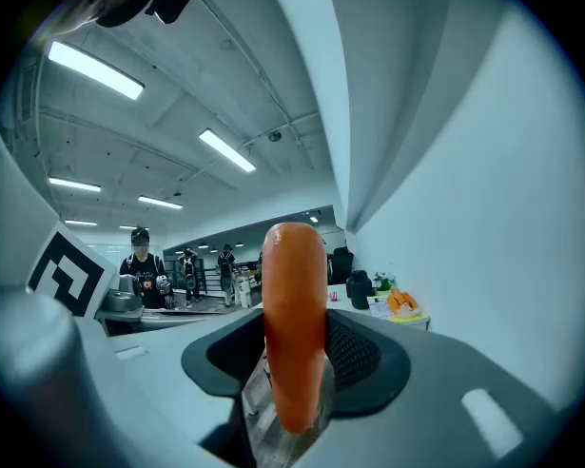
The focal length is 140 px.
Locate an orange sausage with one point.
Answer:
[296, 323]

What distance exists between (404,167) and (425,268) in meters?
0.35

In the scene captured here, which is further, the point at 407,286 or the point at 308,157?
the point at 308,157

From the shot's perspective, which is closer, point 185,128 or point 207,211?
point 185,128

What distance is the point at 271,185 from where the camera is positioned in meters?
3.71

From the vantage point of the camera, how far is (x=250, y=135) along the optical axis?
2104 mm

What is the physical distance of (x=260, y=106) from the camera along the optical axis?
1604 millimetres

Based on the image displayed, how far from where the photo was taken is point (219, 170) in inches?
123.19

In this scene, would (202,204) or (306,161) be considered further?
(202,204)

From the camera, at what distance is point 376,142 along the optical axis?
0.44 m

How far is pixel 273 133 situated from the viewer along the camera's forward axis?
1895 mm

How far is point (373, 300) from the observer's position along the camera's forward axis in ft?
1.87

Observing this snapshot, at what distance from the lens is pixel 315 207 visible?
10.621 ft

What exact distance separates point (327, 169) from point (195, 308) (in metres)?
4.81

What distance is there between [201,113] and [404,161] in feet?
8.43

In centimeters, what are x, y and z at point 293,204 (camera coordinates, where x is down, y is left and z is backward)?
(-72.4, -2.2, -343.8)

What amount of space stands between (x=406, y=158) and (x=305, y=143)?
97.04 inches

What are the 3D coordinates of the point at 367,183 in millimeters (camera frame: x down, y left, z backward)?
(-312, -457, -796)
